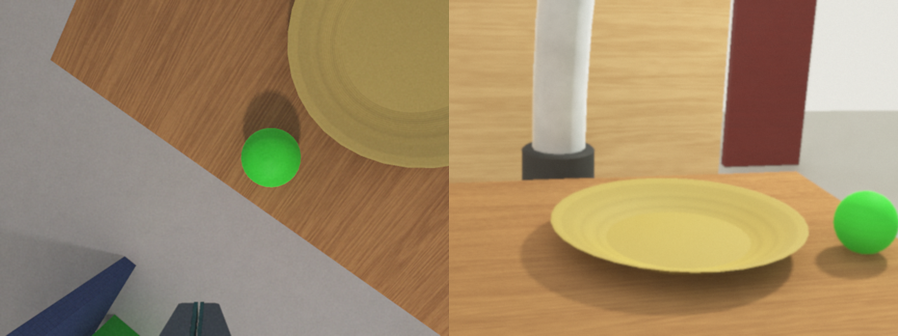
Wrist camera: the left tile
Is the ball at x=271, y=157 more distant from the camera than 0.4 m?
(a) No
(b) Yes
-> (a) No
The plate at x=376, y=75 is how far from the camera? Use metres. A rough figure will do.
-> 0.3 m
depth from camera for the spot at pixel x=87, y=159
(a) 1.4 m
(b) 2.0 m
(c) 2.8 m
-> (a) 1.4 m
